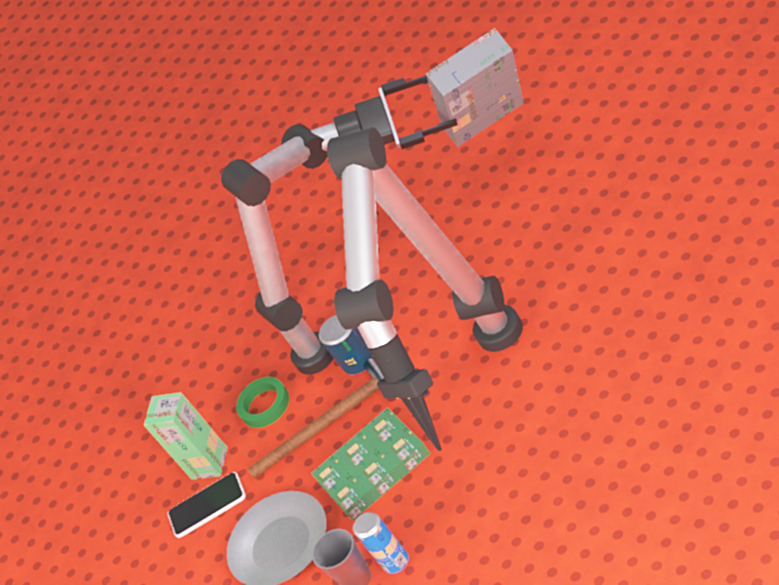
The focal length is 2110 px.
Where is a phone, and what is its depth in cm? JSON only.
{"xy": [205, 504], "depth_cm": 413.9}
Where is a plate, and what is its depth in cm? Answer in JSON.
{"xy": [276, 538], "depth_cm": 401.1}
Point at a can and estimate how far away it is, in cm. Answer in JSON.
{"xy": [381, 542], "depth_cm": 376.9}
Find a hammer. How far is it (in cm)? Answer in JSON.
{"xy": [320, 421], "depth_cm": 412.3}
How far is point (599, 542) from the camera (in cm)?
368.7
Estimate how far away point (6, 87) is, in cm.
535.8
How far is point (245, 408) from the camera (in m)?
4.251
